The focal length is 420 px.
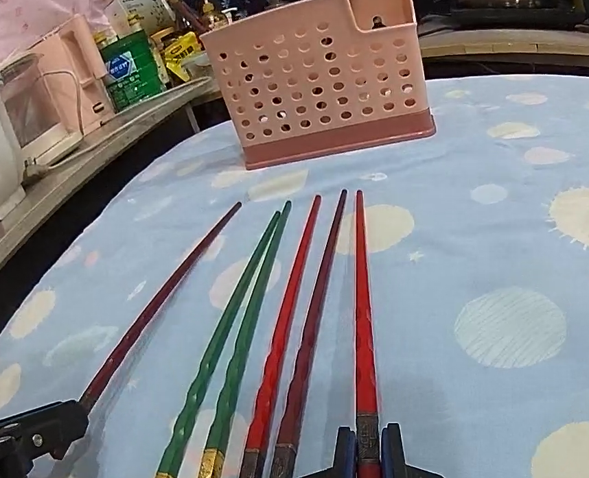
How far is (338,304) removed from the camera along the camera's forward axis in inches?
8.40

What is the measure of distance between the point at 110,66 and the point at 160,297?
2.486ft

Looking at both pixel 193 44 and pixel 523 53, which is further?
pixel 193 44

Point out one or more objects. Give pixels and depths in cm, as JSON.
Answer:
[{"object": "bright red chopstick", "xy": [364, 314], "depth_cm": 19.2}]

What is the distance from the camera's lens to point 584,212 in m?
0.212

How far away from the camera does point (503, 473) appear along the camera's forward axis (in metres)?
0.113

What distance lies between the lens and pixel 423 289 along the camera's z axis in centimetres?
20.2

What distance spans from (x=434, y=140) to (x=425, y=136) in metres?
0.012

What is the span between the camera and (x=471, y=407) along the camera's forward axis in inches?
5.49

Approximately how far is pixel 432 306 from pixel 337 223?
0.336ft

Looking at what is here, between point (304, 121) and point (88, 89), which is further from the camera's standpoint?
point (88, 89)

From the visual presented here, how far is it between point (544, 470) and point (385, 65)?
0.330 m

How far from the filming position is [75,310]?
1.045 ft

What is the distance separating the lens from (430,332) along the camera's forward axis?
17.8cm

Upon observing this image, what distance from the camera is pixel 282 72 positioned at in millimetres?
363

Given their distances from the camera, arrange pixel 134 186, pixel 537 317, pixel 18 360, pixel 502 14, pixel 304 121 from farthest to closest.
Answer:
pixel 502 14, pixel 134 186, pixel 304 121, pixel 18 360, pixel 537 317

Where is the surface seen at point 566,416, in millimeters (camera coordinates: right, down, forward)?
(97, 61, 120)

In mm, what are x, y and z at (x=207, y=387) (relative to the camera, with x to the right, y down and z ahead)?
(-44, 70, 196)
